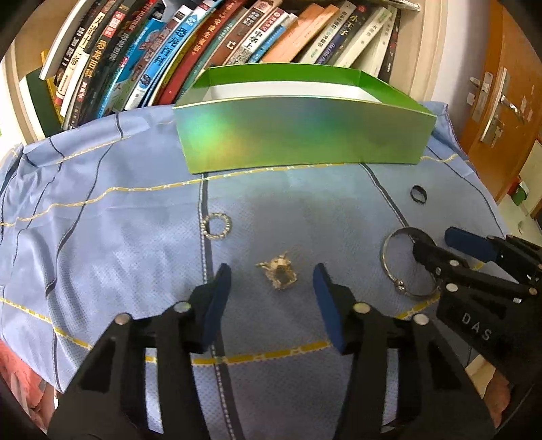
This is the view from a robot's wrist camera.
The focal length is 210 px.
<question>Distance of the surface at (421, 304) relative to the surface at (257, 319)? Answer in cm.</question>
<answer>11.6</answer>
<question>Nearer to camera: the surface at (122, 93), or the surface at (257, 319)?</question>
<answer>surface at (257, 319)</answer>
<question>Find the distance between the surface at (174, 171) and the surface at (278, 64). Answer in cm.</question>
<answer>24.5</answer>
